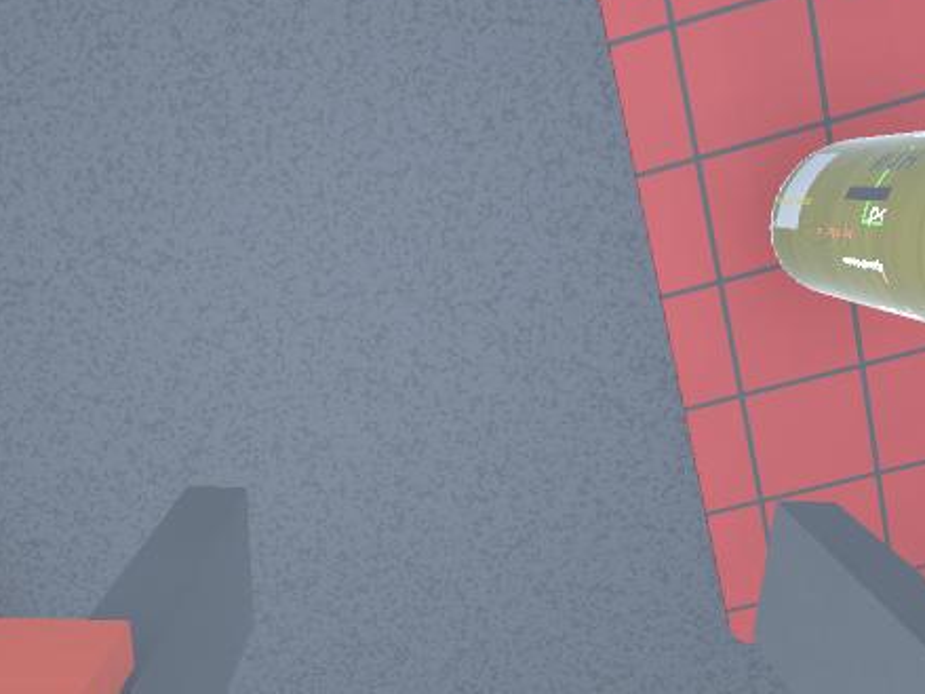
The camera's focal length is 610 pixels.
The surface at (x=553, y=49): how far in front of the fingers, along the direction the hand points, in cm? 13.9
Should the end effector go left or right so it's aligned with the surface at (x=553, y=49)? right
